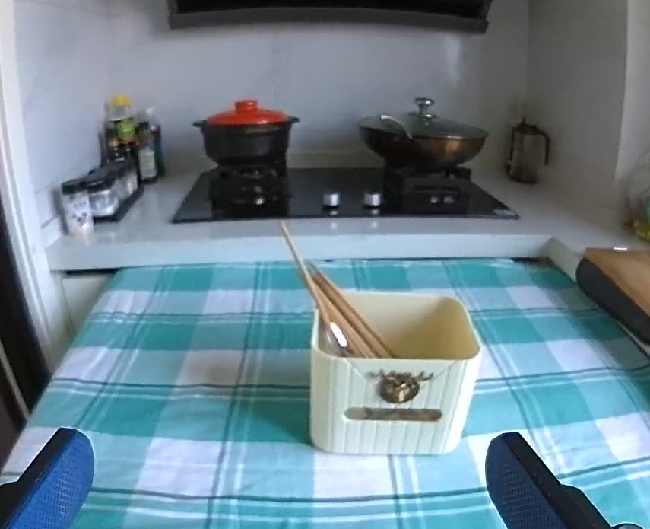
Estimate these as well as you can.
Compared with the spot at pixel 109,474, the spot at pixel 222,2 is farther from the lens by 67.0 cm.
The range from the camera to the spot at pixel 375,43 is 126.1 cm.
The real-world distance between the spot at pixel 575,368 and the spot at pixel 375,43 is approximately 105.0 cm.
